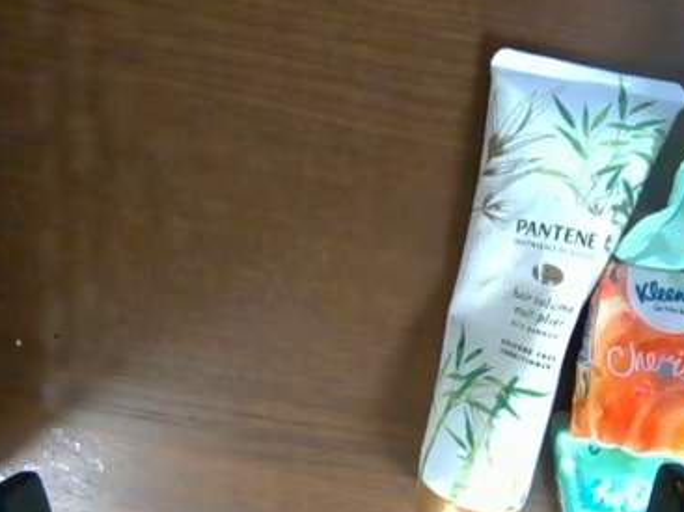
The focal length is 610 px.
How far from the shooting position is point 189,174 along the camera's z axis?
286 millimetres

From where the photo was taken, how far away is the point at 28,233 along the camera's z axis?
0.996 feet

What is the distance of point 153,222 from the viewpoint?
0.960 ft

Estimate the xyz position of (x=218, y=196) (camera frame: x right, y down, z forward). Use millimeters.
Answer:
(-57, -28, 285)

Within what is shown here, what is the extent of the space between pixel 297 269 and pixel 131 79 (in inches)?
4.51

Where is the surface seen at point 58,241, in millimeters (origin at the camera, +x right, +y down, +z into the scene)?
(-140, -7, 302)

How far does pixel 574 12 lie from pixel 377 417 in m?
0.201

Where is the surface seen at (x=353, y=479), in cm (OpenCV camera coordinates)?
(0.6, 11.4, 30.4)

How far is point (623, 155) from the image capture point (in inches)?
9.15

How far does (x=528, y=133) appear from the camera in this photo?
240 mm

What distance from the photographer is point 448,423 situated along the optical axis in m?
0.255

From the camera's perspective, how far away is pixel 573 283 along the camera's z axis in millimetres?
232

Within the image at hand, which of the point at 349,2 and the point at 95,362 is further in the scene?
the point at 95,362

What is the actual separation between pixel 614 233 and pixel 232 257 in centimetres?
16.8

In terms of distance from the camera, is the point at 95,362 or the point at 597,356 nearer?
the point at 597,356

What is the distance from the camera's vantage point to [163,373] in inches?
12.13

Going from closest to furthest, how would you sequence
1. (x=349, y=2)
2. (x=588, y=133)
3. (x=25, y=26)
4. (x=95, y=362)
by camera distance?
(x=588, y=133) < (x=349, y=2) < (x=25, y=26) < (x=95, y=362)

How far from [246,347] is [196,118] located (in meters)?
0.111

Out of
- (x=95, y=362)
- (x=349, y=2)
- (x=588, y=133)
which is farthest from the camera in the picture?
(x=95, y=362)

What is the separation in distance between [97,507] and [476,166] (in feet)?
0.893

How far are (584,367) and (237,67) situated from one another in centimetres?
19.6

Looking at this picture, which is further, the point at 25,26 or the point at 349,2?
the point at 25,26

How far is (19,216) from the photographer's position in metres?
0.302
